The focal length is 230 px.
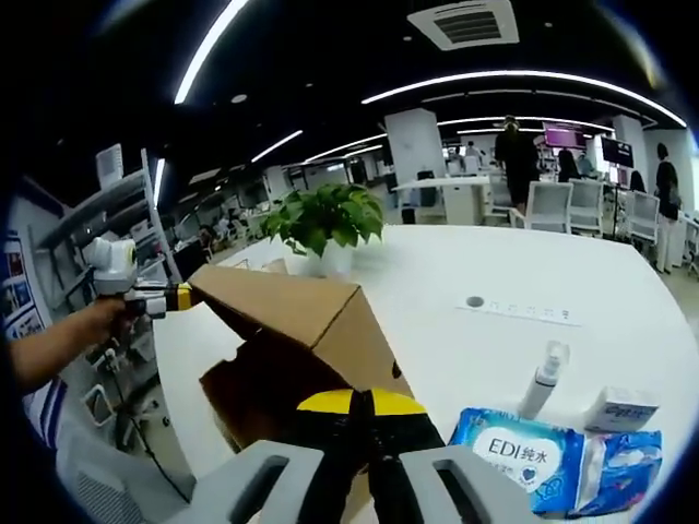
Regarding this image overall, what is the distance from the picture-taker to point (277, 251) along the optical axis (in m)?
1.254

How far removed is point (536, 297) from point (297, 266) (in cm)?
83.1

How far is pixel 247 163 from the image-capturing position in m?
5.074

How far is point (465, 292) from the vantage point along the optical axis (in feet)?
1.640

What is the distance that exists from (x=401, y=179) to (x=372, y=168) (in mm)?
845

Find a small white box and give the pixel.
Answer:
(623, 415)

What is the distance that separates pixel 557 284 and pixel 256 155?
625.6 cm

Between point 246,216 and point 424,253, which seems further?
point 246,216

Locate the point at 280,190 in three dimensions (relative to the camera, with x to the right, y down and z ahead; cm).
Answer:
(-213.1, -238.1, 557.9)

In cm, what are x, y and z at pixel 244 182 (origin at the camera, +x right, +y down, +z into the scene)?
(-313.5, -262.2, 529.1)

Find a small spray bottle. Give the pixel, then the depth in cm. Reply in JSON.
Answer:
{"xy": [543, 379], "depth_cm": 16.8}

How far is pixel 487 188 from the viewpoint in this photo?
9.147 ft

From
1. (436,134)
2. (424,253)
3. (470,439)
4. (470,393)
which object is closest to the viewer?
(470,439)

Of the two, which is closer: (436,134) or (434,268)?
(434,268)

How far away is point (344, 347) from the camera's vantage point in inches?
3.90

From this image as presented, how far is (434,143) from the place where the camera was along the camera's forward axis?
15.288 feet

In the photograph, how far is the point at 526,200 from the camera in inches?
78.29

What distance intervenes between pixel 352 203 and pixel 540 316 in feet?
1.790

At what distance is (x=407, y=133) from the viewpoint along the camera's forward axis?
4.771 metres
